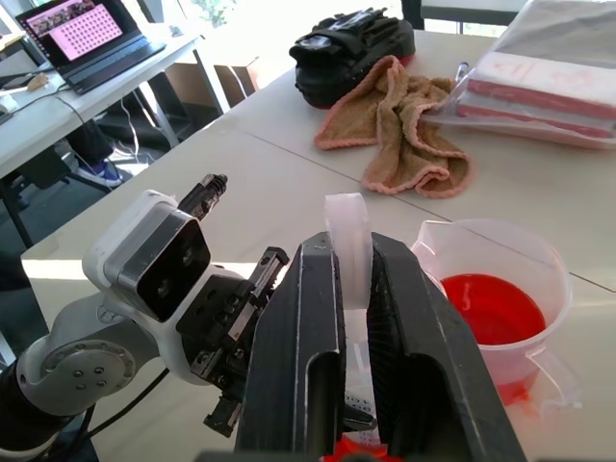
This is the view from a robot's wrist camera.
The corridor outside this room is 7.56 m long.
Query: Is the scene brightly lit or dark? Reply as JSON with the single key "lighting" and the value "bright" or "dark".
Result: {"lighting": "bright"}
Query: How far apart, point to point, are the laptop at pixel column 71, row 34 and pixel column 356, row 289 in cm? Number only.
Result: 156.6
Query: i need the depth for pixel column 63, row 351
I need it in cm. Number only.
Result: 22.8
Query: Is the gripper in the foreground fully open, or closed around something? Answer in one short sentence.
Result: The gripper is closed around a whitish, translucent object.
Query: What's the depth to pixel column 212, row 78 in cm? Number only.
Result: 143.7
Query: In this picture, how far from the camera is the laptop at pixel column 71, row 34 in cm? Number only.
Result: 125.6
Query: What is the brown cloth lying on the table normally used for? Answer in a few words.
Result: Wiping and cleaning surfaces
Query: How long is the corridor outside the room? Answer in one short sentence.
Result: The corridor outside the room is 7.56 m long.
